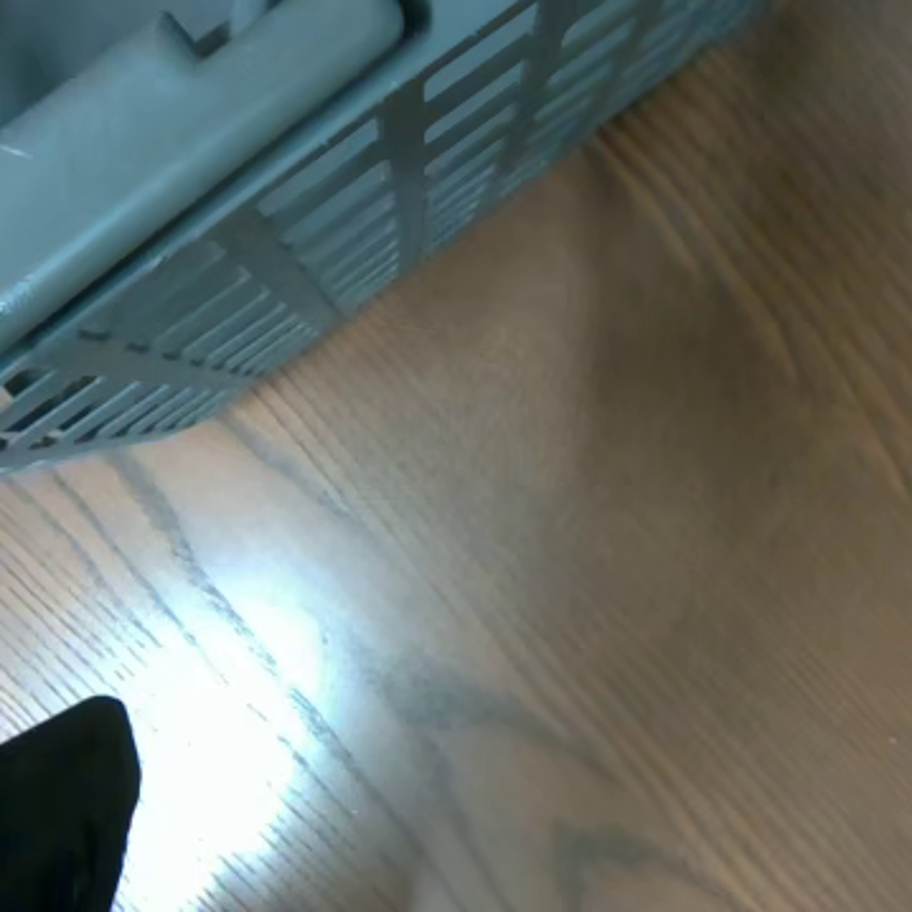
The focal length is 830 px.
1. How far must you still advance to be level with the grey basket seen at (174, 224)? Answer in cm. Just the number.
5.7
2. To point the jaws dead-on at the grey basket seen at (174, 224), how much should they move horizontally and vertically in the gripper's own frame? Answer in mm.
left by 53, then up by 49
